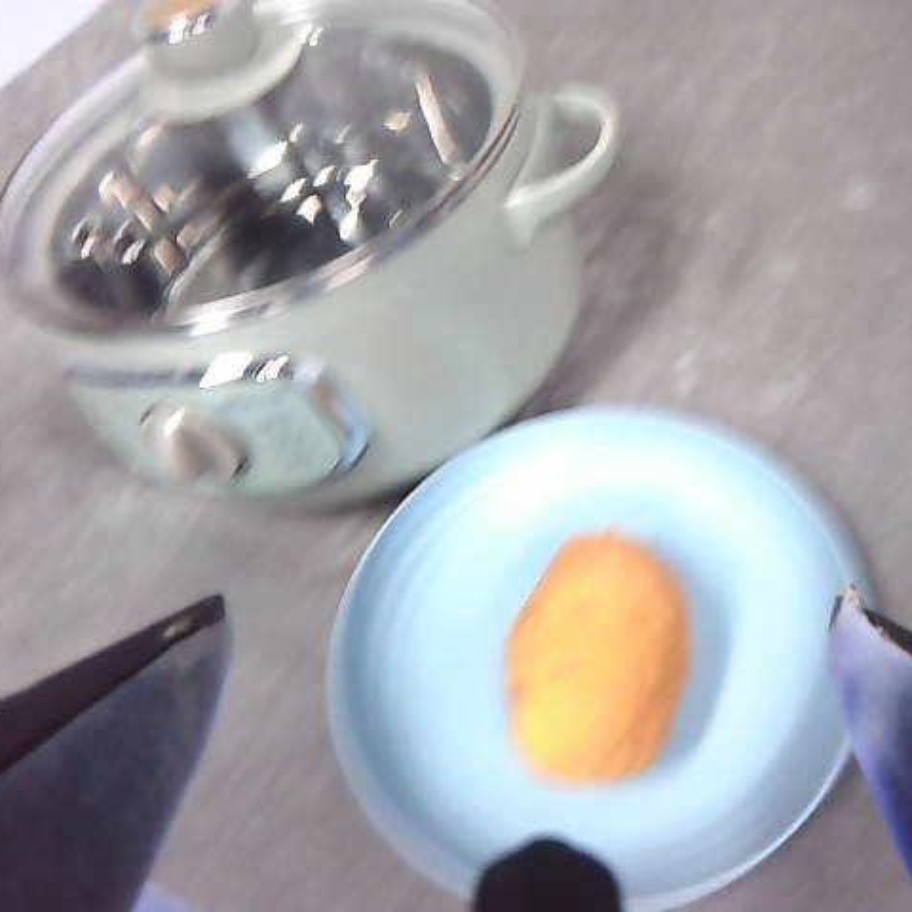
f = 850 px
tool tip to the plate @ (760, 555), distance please Around 0.23 m, I'd say.
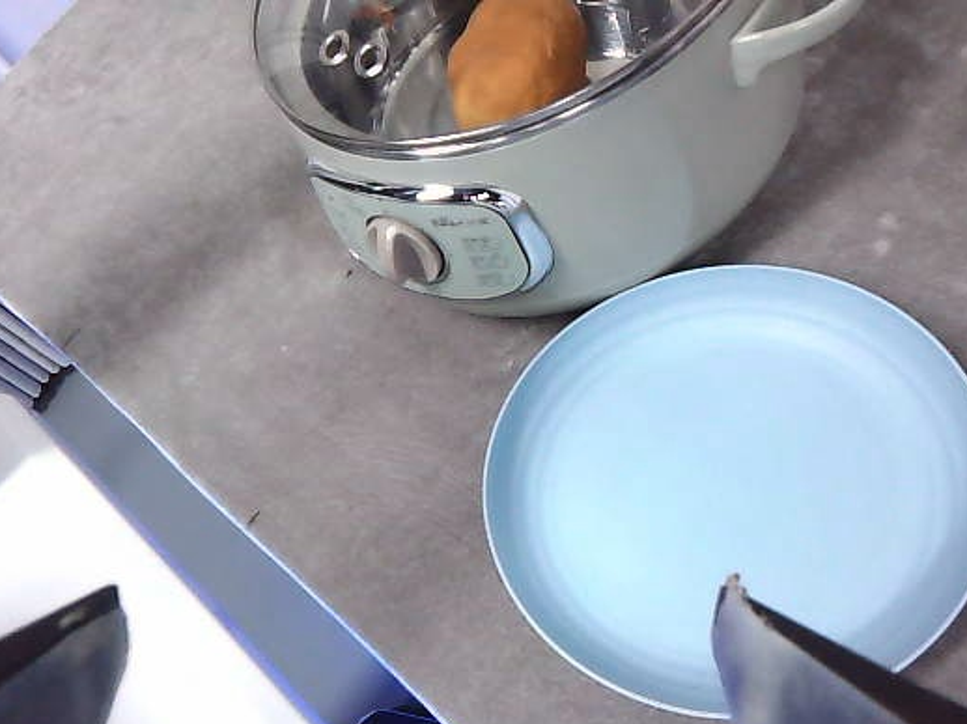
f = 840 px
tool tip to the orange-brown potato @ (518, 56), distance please Around 0.33 m, I'd say.
